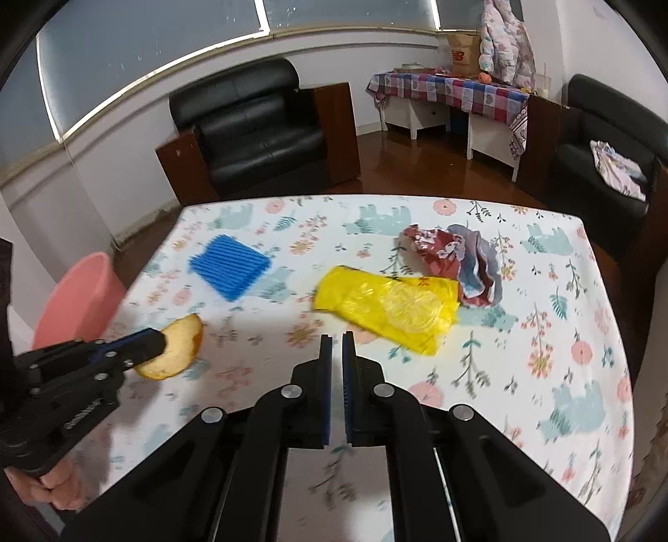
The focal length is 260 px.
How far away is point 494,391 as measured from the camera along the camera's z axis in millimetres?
122

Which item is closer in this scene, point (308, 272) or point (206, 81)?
point (308, 272)

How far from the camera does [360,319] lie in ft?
0.54

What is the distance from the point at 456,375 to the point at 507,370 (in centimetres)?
3.6

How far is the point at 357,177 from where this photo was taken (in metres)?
1.31

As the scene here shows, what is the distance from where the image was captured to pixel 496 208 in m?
0.22

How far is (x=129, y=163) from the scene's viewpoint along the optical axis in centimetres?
120.4

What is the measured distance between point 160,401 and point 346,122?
124.6cm

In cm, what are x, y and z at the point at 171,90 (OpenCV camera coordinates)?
(-102.0, -115.3, 103.9)

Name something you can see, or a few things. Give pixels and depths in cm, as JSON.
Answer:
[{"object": "yellow bag", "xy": [388, 306], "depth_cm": 15.9}, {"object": "checked-cloth side table", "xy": [451, 89], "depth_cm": 111.3}]

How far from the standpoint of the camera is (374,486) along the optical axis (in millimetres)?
101

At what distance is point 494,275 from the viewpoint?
5.85 inches

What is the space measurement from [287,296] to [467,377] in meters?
0.15

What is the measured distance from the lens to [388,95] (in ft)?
5.36

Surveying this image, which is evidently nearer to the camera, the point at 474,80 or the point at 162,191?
the point at 474,80

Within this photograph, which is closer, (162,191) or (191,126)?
(191,126)

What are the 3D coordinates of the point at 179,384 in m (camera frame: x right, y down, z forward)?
(-0.121, 0.085, 0.160)

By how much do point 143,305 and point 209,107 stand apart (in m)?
1.44
